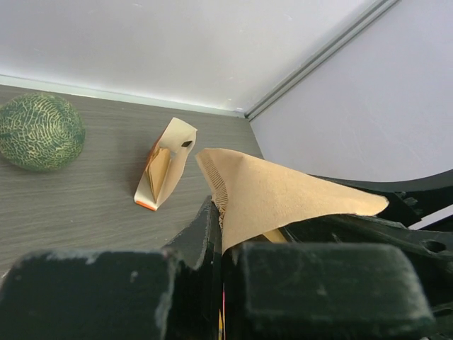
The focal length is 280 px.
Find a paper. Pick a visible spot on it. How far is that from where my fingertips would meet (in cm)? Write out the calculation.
Where the fingertips would meet: pixel (220, 205), depth ≈ 14.9 cm
Paper: pixel (165, 163), depth ≈ 57.7 cm
Ahead = object depth - fingertip depth = 57.7 - 14.9 = 42.8 cm
Right of the fingertips ≈ -12.3 cm
Down from the fingertips ≈ -3.5 cm
Straight-line distance = sqrt(ahead^2 + right^2 + down^2) = sqrt(42.8^2 + (-12.3)^2 + (-3.5)^2) = 44.7 cm
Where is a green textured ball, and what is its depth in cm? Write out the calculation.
Pixel: (41, 127)
Opposite edges: (42, 93), (42, 171)
Size in the image = 171 - 93 = 78 px
Physical size ≈ 11.3 cm
Distance from the camera = focal length * physical size / size in the image = 280 * 11.3 / 78 = 40.6 cm
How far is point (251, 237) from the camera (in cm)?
9.3
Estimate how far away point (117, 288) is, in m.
0.031
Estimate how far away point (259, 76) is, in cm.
79.3
